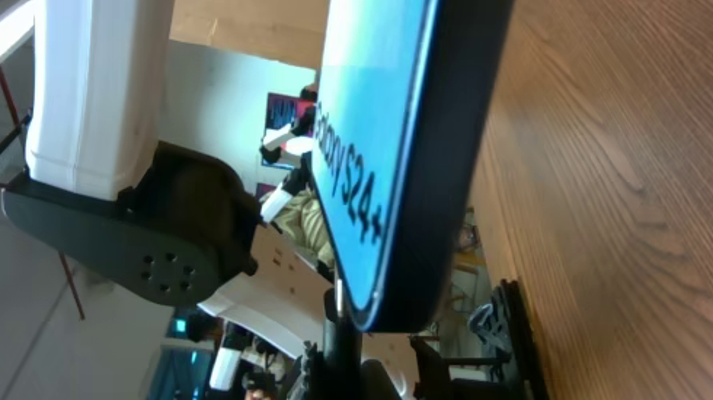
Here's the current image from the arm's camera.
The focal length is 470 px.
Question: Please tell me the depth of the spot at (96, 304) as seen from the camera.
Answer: About 438.3 cm.

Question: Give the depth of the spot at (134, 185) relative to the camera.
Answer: I'd say 27.6 cm.

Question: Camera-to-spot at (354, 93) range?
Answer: Roughly 7.2 cm from the viewpoint.

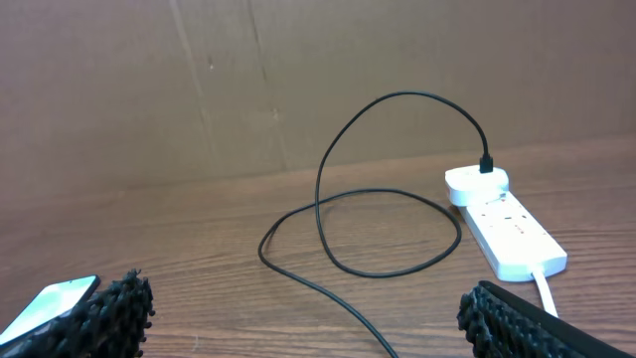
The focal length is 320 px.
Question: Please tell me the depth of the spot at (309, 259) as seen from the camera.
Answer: About 40.0 cm.

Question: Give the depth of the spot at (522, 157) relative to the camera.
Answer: I'd say 53.2 cm.

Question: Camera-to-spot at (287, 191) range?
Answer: Roughly 57.6 cm from the viewpoint.

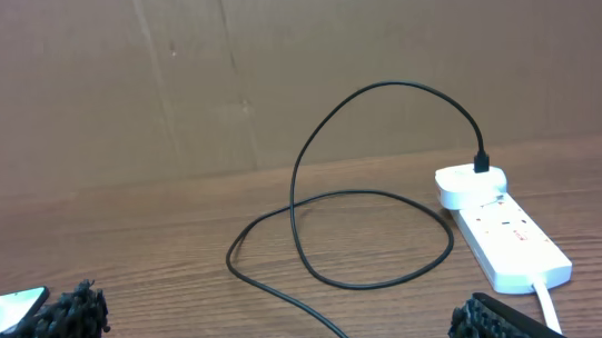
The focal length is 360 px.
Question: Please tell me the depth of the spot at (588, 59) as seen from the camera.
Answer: About 53.6 cm.

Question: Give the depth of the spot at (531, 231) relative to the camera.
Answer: I'd say 34.8 cm.

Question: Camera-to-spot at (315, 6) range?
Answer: Roughly 54.8 cm from the viewpoint.

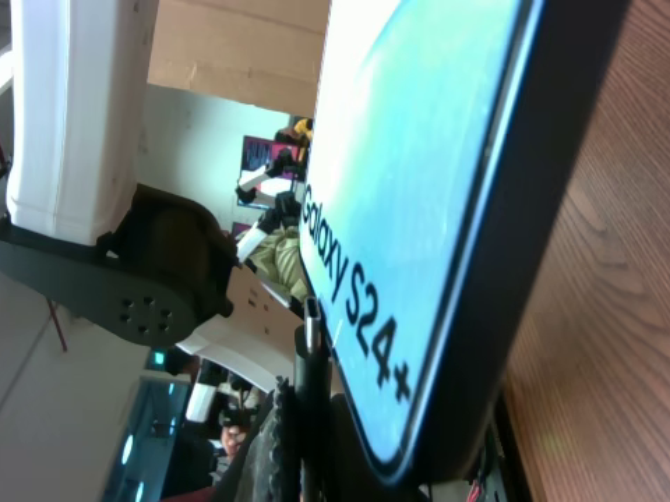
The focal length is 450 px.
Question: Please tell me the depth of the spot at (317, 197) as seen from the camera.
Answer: About 9.4 cm.

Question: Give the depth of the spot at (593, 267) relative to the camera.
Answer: I'd say 38.8 cm.

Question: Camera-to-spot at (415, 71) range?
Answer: Roughly 5.1 cm from the viewpoint.

